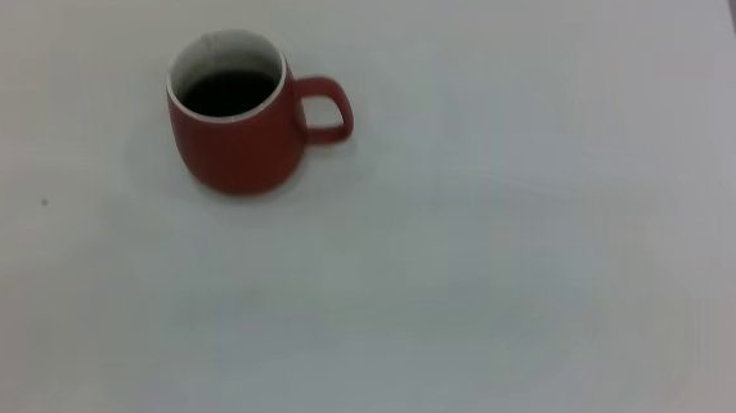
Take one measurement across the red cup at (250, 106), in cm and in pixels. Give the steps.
Actual size ≈ 11.2 cm
Opposite edges: (202, 36), (294, 171)
Size in the image = sqrt((294 - 202)^2 + (171 - 36)^2) = 163 px
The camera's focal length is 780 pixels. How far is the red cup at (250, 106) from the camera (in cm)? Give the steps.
Depth = focal length * actual size / size in the image = 780 * 11.2 / 163 = 53.6 cm
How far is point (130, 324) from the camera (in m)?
0.537
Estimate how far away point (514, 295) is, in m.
0.537
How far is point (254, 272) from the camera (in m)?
0.552
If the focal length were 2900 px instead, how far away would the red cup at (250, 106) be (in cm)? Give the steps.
Depth = focal length * actual size / size in the image = 2900 * 11.2 / 163 = 199.3 cm
